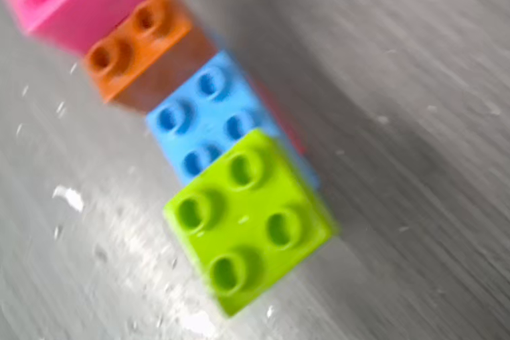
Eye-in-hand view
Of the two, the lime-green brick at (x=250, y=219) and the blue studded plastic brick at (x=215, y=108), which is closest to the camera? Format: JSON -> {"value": "lime-green brick"}
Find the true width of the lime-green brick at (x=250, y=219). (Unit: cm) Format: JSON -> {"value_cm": 3}
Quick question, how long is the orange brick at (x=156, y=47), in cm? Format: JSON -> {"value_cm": 3}
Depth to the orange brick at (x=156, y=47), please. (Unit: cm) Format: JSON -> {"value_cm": 12}
